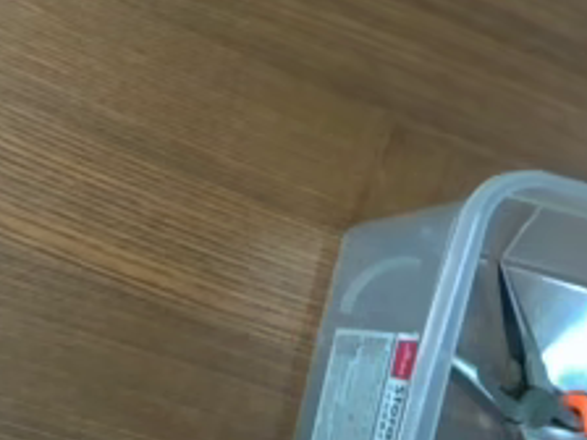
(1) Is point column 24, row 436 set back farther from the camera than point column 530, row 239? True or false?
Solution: false
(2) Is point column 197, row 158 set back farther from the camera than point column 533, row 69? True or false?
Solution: false
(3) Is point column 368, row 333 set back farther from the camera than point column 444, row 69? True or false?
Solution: false
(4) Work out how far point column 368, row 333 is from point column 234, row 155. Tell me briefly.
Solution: Close to 8.7 centimetres.
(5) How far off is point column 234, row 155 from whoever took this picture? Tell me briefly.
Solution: Estimated at 33.5 centimetres.
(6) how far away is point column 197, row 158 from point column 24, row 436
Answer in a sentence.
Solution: I get 12.3 centimetres.
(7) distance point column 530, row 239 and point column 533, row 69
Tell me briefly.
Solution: 7.1 centimetres
